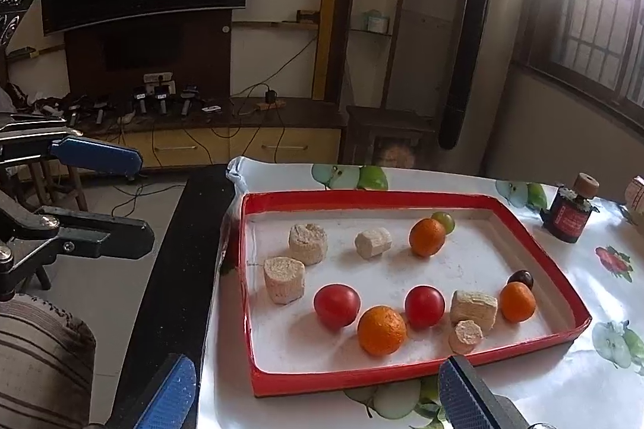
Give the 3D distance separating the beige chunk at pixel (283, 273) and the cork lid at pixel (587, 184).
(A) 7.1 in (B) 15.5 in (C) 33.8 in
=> B
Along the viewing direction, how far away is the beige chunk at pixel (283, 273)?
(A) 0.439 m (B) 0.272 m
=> B
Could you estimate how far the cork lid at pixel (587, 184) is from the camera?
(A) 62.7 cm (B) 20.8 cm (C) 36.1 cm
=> C
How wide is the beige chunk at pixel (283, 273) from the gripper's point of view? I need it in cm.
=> 2.9 cm
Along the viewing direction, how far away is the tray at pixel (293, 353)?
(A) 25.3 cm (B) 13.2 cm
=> A
